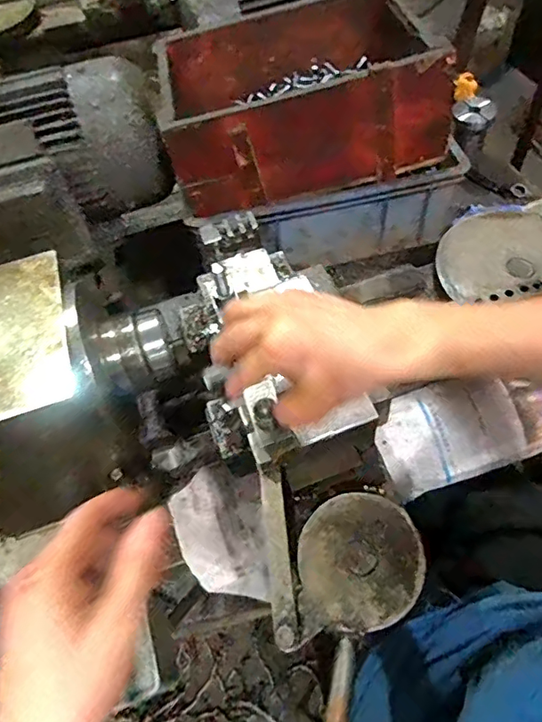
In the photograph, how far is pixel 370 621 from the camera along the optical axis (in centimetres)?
40.2

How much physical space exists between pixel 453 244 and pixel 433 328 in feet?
1.10

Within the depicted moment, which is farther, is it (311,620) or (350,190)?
(350,190)

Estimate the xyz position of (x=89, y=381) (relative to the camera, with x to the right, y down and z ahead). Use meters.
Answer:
(-0.142, 0.015, 0.411)

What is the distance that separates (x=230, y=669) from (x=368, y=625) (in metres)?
0.92

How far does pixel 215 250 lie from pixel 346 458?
11.37 inches

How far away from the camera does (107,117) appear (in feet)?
2.03

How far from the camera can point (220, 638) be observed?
47.08 inches

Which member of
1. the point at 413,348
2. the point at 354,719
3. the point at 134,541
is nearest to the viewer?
the point at 134,541

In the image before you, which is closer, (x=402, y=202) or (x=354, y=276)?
(x=402, y=202)

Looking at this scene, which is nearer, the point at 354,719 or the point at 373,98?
the point at 354,719

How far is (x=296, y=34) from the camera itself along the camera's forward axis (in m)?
0.75

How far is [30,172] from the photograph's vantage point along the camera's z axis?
0.58 metres

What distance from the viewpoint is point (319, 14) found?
723 mm

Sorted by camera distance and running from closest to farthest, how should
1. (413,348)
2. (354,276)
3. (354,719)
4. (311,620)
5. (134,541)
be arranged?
1. (134,541)
2. (413,348)
3. (311,620)
4. (354,719)
5. (354,276)

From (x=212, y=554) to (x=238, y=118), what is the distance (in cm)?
51.3

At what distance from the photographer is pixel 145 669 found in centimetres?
60.7

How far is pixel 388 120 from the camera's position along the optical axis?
1.998 ft

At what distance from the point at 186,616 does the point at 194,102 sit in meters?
1.07

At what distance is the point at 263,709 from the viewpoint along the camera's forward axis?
44.39 inches

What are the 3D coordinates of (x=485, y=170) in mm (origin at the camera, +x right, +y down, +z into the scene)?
(373, -332, 855)

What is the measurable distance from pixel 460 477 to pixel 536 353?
336 millimetres

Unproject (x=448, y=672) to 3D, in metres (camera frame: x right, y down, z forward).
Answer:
(0.171, 0.296, 0.500)
